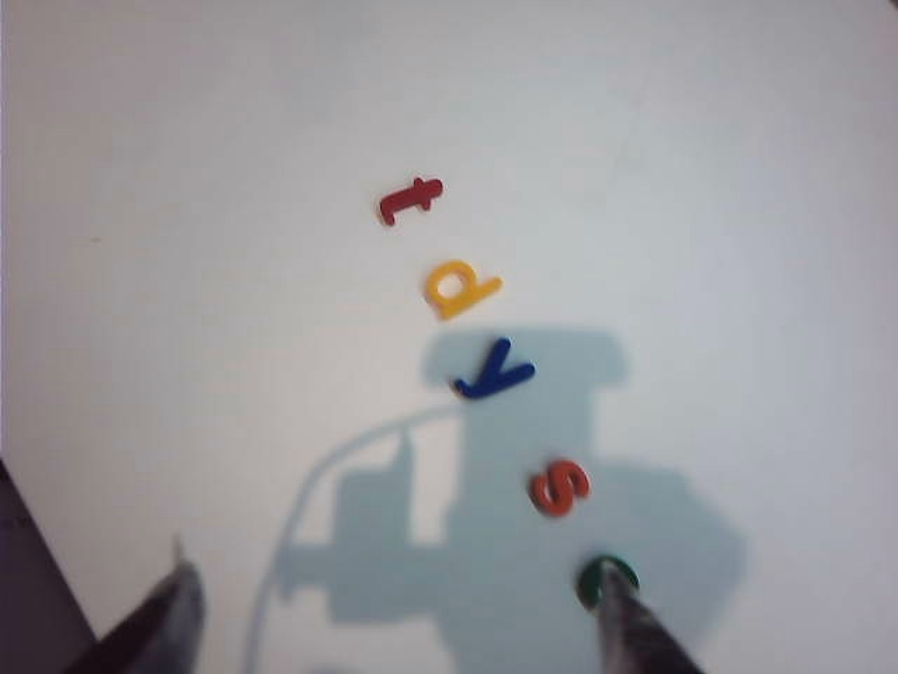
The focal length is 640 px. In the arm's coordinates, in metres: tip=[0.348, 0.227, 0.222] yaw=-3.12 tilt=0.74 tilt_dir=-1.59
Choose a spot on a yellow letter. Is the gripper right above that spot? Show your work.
Yellow letter: at (472, 291)
Going straight down, the gripper lands at: (424, 499)
Offset right in the picture ~ 0.019 m
Offset up in the picture ~ 0.093 m
Picture right, in the arm's axes = (cos(yaw), sin(yaw)) = (cos(-3.12), sin(-3.12)) = (-1.000, -0.022)
Picture up, in the arm's axes = (-sin(yaw), cos(yaw)) = (0.022, -1.000)
Move = offset right * picture right + offset up * picture up = 0.019 * (-1.000, -0.022) + 0.093 * (0.022, -1.000) = (-0.017, -0.093) m
Goal = tip + move = (0.348, 0.227) + (-0.017, -0.093) = (0.331, 0.134) m
Length of the move = sqrt((-0.017)**2 + (-0.093)**2) = 0.095 m
Lined up (within 0.02 m)? 0.095 >= 0.02, so no
